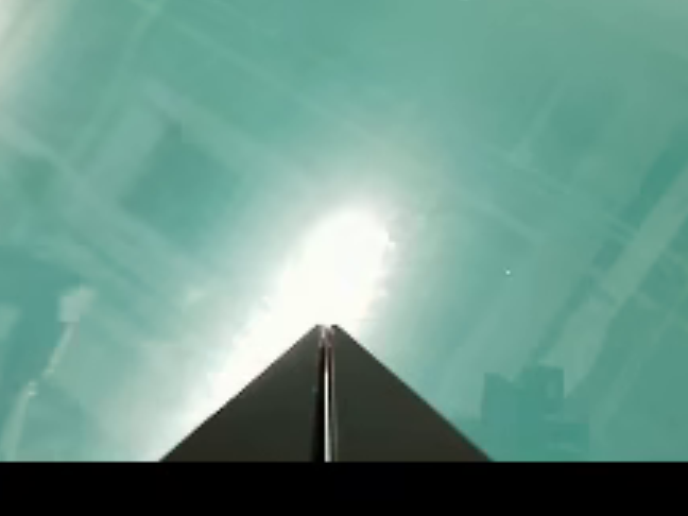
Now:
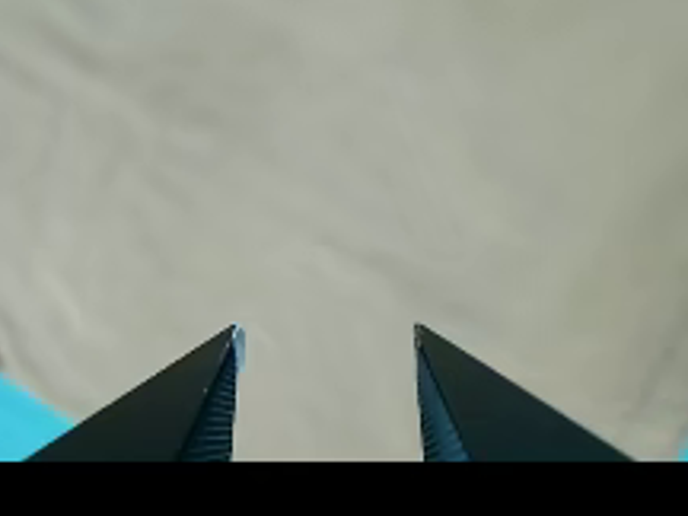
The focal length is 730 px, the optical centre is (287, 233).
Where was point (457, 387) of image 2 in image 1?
on the gripper
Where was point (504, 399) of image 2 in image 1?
on the gripper
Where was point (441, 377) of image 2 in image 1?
on the gripper
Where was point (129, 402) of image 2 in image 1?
on the gripper
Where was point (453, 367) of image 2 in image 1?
on the gripper
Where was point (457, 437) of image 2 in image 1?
on the gripper
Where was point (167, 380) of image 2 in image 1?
on the gripper
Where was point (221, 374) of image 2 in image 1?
on the gripper
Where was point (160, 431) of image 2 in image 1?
on the gripper
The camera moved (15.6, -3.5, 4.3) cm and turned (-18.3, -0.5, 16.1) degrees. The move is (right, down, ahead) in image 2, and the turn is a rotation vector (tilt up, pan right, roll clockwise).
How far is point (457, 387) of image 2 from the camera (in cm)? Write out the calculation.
Same point in image 1: it moves with the camera, so can't triangulate
Depth ≈ 13.0 cm
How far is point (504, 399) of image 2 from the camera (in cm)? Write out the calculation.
Same point in image 1: it moves with the camera, so can't triangulate
Depth ≈ 12.4 cm
